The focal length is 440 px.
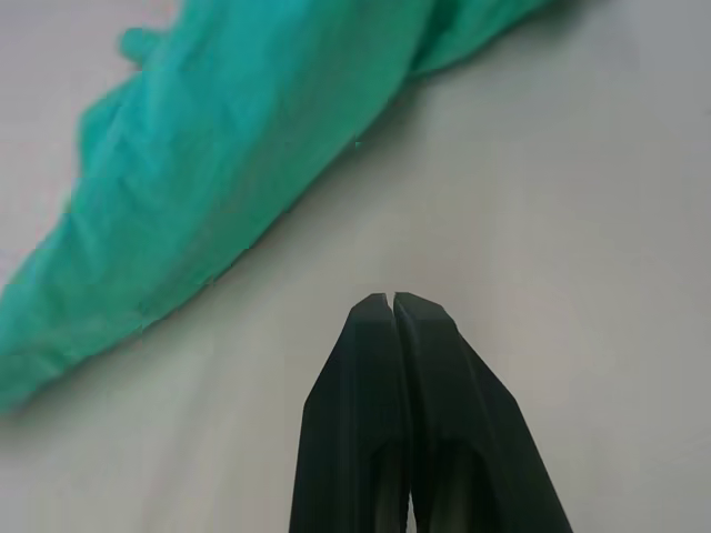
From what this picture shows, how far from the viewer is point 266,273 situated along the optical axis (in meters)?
0.188

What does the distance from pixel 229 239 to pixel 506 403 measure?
0.139 meters

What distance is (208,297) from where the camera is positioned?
186mm

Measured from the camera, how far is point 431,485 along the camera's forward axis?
6.2 cm

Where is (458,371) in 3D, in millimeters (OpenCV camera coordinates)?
(15, 15, 67)

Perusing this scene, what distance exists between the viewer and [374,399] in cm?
6.3

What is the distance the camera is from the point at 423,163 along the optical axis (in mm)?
209

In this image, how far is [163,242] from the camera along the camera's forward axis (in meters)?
0.157

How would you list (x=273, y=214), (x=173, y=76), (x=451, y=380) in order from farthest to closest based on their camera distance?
(x=273, y=214) > (x=173, y=76) > (x=451, y=380)

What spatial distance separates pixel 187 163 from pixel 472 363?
0.389 feet

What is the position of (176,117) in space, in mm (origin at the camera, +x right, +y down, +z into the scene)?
(-57, -49, 139)

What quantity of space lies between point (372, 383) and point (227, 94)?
0.113 meters

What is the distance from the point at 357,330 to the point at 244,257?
5.09 inches

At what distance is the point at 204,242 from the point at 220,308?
3.1 centimetres

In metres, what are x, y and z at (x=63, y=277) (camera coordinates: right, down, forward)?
(-0.100, 0.002, 0.149)

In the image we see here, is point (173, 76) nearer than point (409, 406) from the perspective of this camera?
No

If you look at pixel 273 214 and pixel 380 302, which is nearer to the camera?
pixel 380 302

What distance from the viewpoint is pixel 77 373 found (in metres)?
0.184

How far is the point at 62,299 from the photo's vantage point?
15.1cm

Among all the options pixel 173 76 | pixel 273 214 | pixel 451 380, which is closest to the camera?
pixel 451 380

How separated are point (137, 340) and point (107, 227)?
0.058 metres

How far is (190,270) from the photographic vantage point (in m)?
0.174
